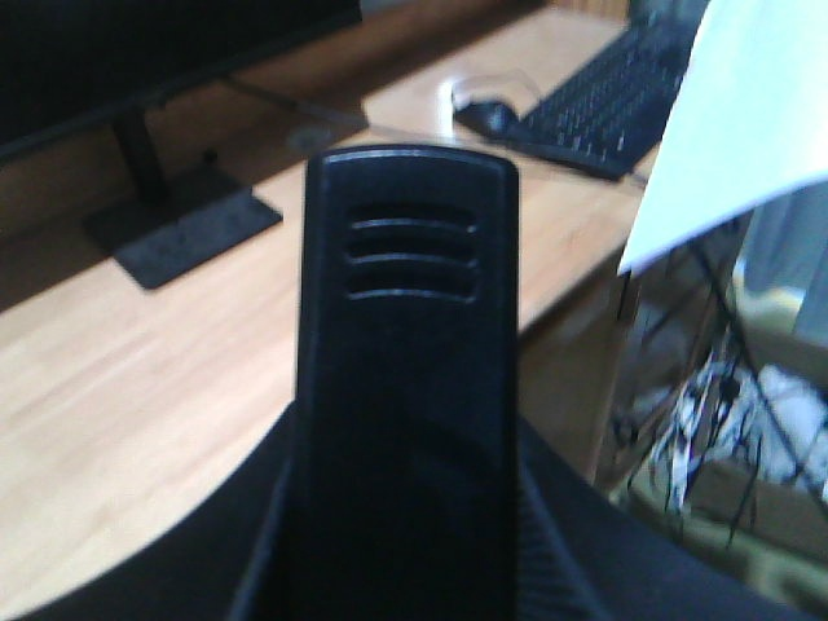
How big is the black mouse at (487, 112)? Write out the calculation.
True size: about 4.9 cm
Edges: (477, 131), (495, 99)
Apparent size = sqrt((495 - 477)^2 + (131 - 99)^2) = 37 px
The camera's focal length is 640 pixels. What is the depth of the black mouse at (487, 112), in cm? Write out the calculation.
Depth = focal length * true size / apparent size = 640 * 4.9 / 37 = 84.8 cm
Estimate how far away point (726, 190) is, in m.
0.278
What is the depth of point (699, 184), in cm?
30.1
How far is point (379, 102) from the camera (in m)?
0.913
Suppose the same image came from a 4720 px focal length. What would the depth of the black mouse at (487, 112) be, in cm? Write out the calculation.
Depth = focal length * true size / apparent size = 4720 * 4.9 / 37 = 625.1 cm
